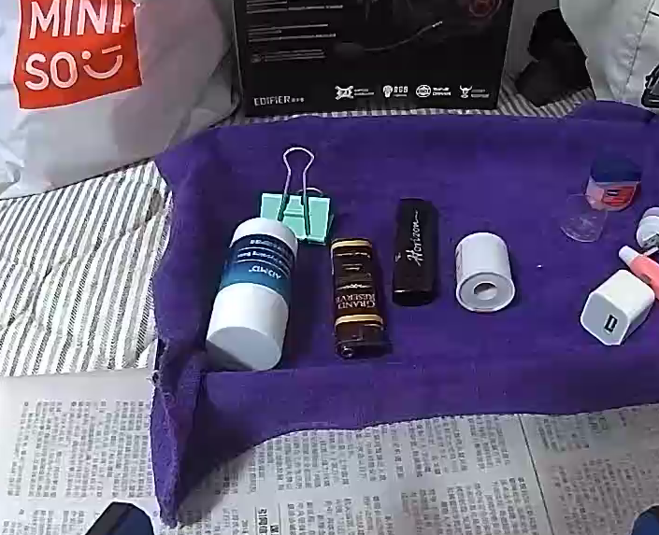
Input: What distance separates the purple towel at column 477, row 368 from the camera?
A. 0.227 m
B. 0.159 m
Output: A
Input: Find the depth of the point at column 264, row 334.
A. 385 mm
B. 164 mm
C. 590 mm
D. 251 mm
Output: D
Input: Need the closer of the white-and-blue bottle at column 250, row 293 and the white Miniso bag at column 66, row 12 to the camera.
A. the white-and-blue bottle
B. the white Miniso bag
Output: A
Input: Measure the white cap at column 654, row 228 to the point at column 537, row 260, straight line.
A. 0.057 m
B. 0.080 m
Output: B
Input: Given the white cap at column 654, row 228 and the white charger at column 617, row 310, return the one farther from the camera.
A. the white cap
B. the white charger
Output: A
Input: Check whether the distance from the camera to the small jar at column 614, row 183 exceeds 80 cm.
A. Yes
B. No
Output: B
